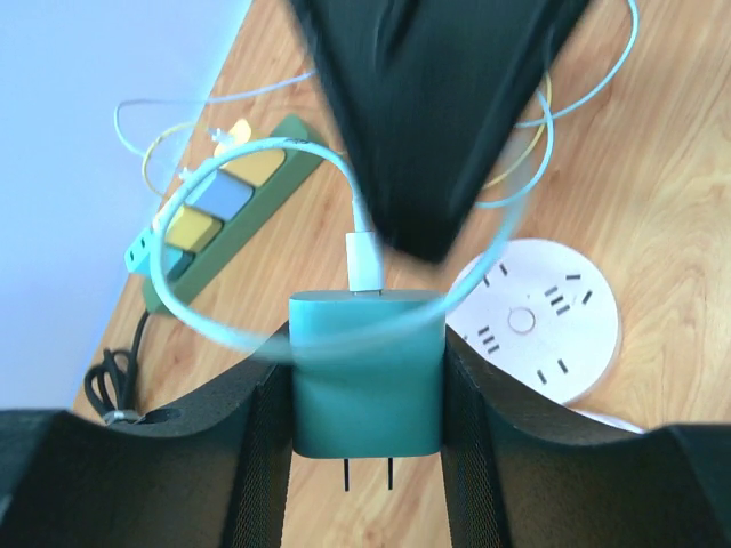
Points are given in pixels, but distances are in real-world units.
**Question:** distance the spot at 671,129 and the spot at 700,254
Reply in plain English.
**Answer:** Close to 8.0 cm.

**Question:** Estimate the camera's range to the spot at 348,333. Reply in plain English.
**Answer:** It's 10.8 cm away.

**Question:** Give me the depth of the spot at 671,129. Reply in plain English.
**Answer:** It's 26.8 cm away.

